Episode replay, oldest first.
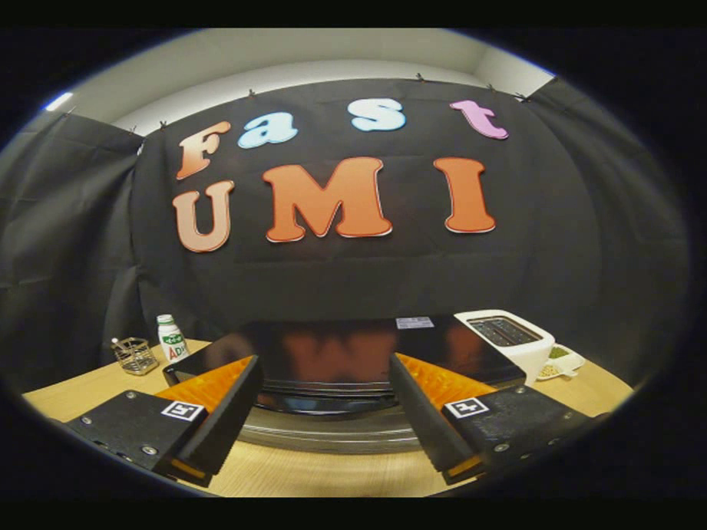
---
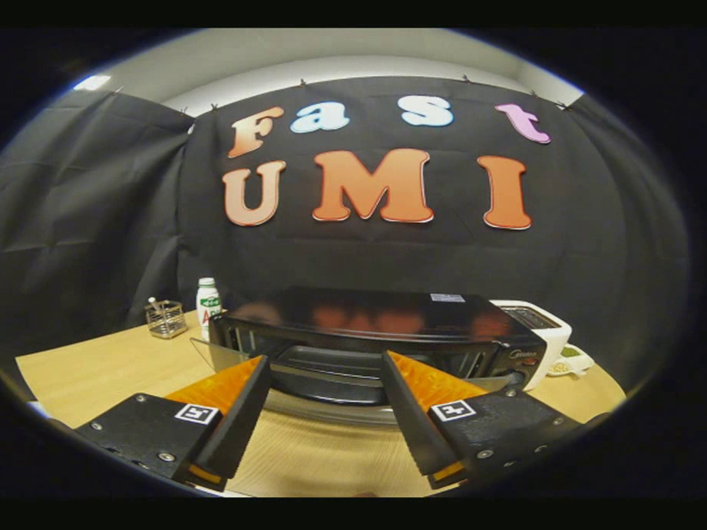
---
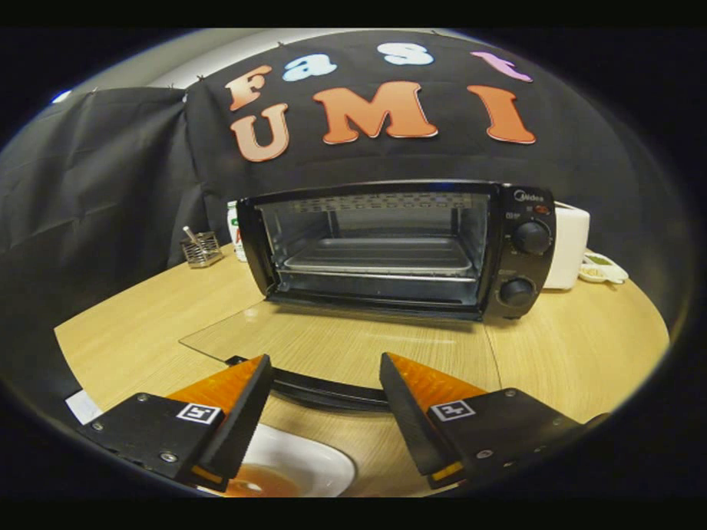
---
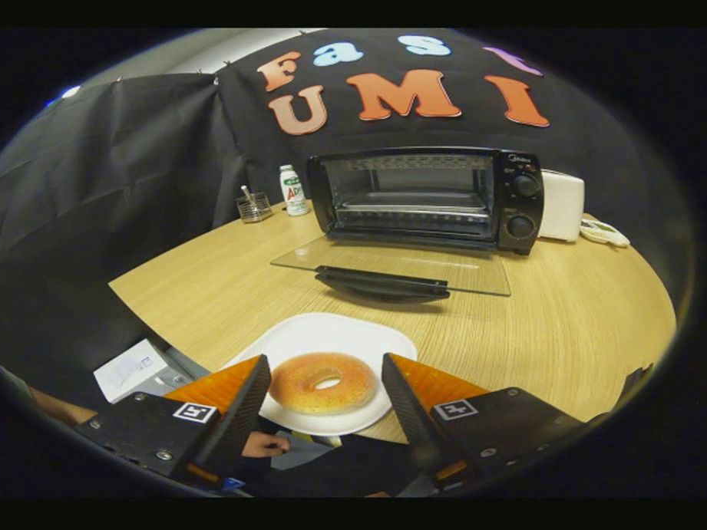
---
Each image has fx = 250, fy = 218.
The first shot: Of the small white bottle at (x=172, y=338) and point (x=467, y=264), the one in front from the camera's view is the small white bottle at (x=172, y=338).
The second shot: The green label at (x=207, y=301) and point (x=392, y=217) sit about 477mm from each other.
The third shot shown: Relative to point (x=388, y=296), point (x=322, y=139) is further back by 353mm.
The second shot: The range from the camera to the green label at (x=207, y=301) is 401mm.
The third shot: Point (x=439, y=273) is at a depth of 234mm.
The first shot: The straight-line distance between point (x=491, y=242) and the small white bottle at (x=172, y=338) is 720mm.
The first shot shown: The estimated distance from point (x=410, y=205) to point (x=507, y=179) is 320mm.
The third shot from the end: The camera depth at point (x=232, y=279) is 784mm.
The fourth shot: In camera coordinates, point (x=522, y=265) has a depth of 271mm.
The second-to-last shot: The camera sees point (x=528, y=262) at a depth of 171mm.
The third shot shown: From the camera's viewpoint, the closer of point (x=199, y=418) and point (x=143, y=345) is point (x=199, y=418).
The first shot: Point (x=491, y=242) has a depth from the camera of 553mm.
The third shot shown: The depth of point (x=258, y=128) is 633mm.
